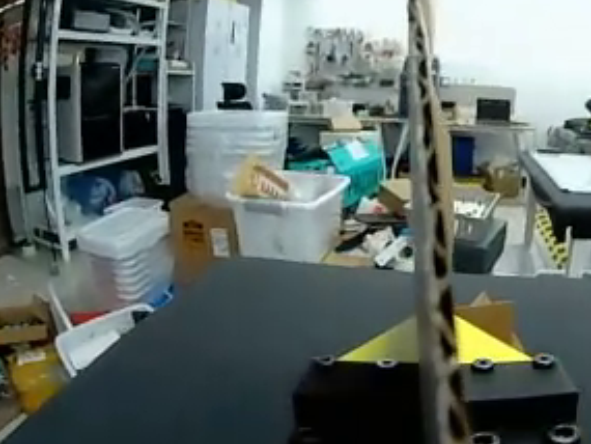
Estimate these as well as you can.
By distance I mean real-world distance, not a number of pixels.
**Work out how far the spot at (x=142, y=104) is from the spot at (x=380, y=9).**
About 293.1 centimetres

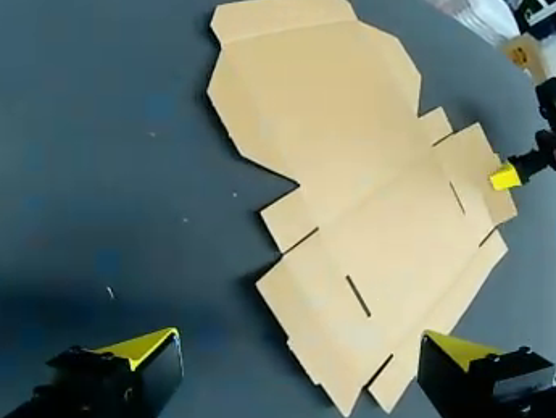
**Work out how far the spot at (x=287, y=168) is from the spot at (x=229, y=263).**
About 9.0 centimetres

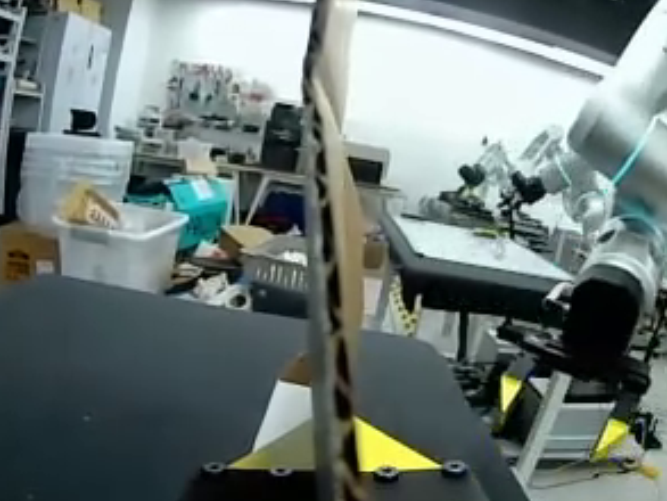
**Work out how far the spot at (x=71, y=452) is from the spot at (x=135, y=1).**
About 504.7 centimetres

